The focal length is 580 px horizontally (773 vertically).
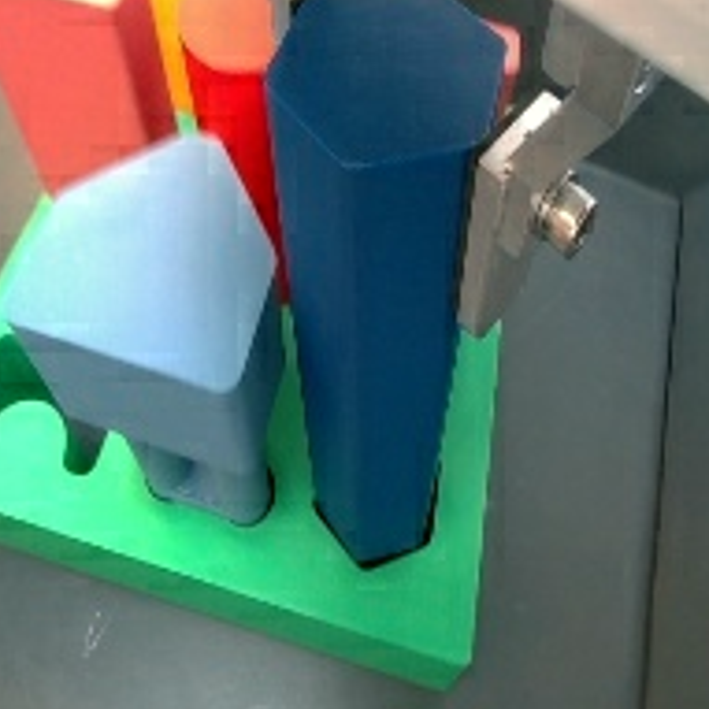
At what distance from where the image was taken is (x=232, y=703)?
0.251 meters

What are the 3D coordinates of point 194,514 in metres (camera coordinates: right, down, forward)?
(-0.062, 0.047, 0.230)

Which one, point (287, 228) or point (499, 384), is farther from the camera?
point (499, 384)

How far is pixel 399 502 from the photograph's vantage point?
7.96 inches

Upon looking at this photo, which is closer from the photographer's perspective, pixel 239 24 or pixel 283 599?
pixel 239 24

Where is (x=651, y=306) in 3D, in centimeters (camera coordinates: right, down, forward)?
(17.7, -2.2, 33.7)

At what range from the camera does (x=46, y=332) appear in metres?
0.143

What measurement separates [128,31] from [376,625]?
185 mm

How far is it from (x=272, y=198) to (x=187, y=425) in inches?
3.47

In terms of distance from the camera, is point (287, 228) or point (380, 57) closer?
point (380, 57)

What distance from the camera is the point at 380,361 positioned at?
0.148 m

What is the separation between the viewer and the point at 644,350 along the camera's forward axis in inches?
12.76

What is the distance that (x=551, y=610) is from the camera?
0.268m

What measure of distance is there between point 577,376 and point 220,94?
223 millimetres

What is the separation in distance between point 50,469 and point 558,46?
21.9 centimetres

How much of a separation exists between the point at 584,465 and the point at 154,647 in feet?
0.709

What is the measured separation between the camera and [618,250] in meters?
0.352

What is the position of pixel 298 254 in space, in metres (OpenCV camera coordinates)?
(-0.014, -0.019, 0.145)

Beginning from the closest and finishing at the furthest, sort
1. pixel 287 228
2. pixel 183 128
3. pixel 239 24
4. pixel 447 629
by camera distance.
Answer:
1. pixel 287 228
2. pixel 239 24
3. pixel 447 629
4. pixel 183 128

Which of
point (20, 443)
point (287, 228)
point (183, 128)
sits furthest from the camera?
point (183, 128)

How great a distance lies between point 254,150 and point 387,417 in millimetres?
90

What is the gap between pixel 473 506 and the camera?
0.768ft

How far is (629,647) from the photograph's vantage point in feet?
0.860
